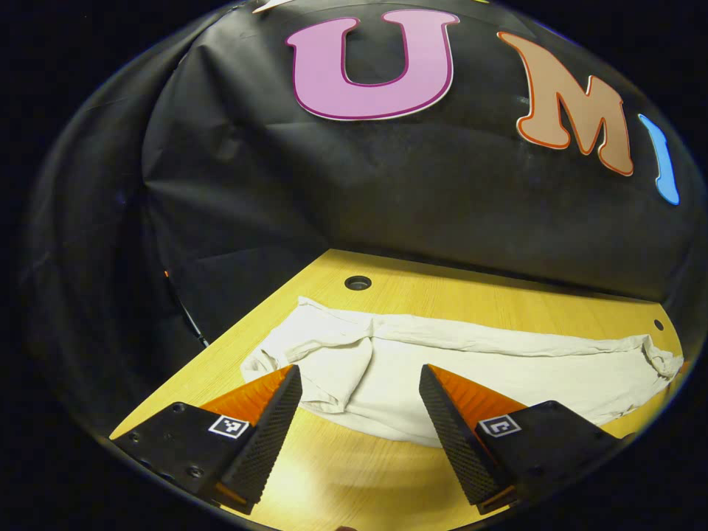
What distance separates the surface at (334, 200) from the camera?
From where the picture was taken, the surface at (334, 200) is about 42.9 cm away.

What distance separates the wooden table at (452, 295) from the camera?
From where the picture was taken, the wooden table at (452, 295) is about 39.6 cm away.

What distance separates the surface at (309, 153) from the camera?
From where the picture was taken, the surface at (309, 153) is about 36.9 cm away.

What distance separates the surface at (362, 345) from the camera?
From where the picture was taken, the surface at (362, 345) is about 29.6 cm away.

